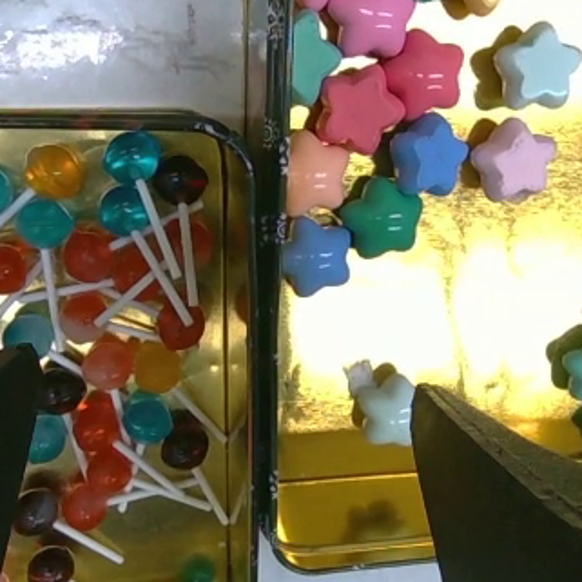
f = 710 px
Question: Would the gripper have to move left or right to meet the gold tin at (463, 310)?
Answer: Right, that's it.

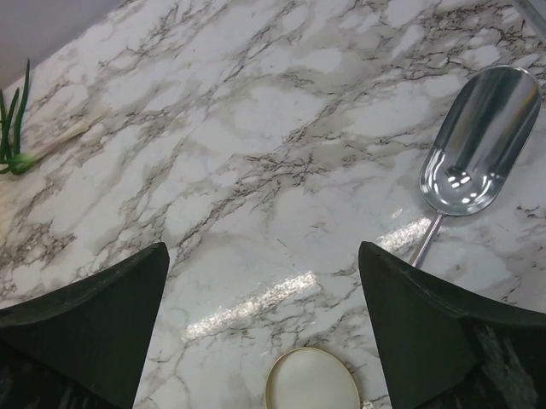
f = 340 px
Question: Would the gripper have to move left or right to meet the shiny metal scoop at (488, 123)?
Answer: Right, that's it.

